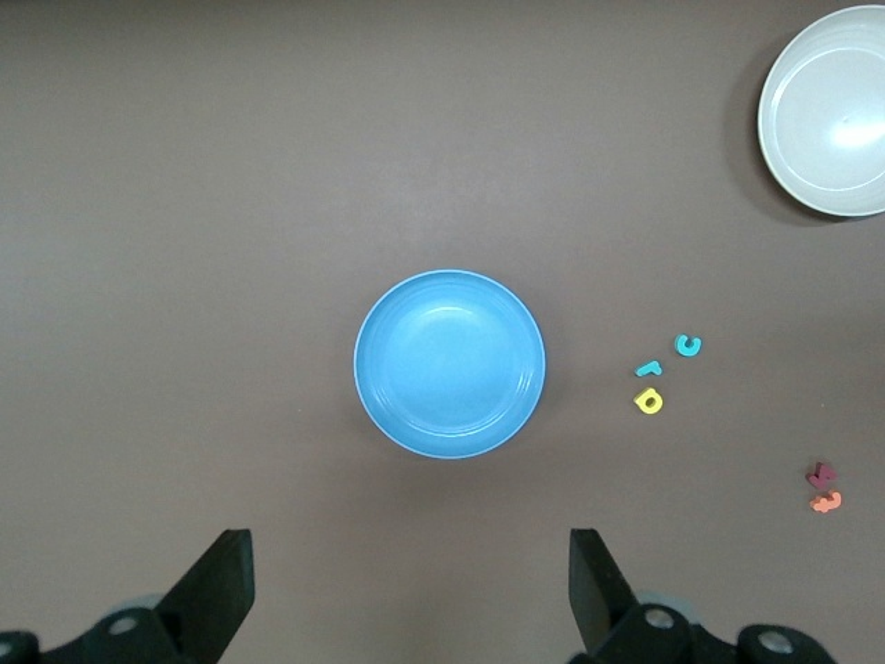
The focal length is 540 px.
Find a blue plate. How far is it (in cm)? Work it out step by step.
Location: (451, 361)
Edges: (353, 364), (545, 364)
Size in the image = 545 - 353 = 192 px
Real size ~ 19.8 cm
Distance = focal length * real size / size in the image = 540 * 19.8 / 192 = 55.7 cm
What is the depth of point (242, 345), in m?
0.578
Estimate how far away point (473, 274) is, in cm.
54.0
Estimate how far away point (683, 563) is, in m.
0.596
